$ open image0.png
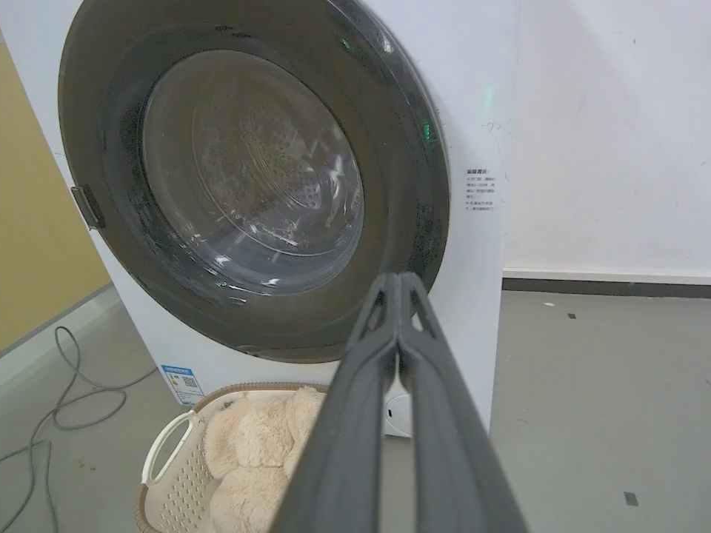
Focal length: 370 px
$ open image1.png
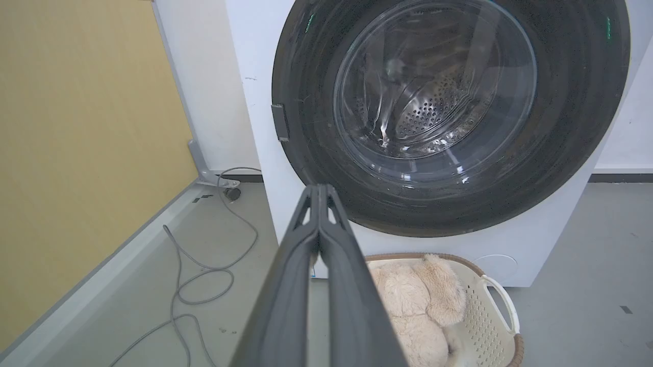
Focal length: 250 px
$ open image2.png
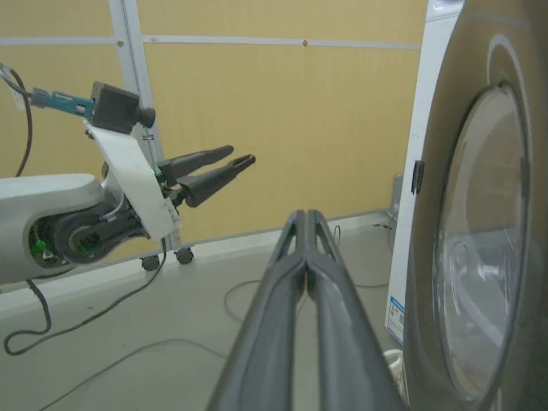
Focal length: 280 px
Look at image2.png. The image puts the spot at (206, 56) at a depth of 861mm.
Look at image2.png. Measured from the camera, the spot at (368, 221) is 1286mm away.
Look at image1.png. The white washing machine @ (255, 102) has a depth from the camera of 432mm.
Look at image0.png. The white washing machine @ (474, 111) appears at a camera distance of 340mm.
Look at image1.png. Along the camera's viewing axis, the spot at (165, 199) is 951mm out.
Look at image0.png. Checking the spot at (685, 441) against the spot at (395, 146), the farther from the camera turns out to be the spot at (685, 441).
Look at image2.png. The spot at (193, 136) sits 938mm from the camera.
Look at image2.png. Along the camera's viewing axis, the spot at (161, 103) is 881mm out.
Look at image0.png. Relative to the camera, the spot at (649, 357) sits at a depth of 719mm.
